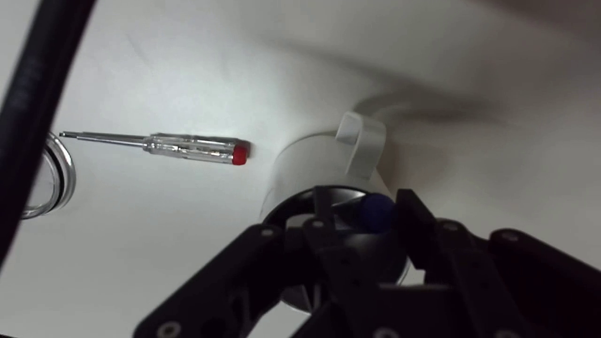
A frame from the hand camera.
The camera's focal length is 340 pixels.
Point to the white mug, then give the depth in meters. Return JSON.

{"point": [310, 162], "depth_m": 0.21}

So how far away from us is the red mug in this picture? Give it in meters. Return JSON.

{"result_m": null}

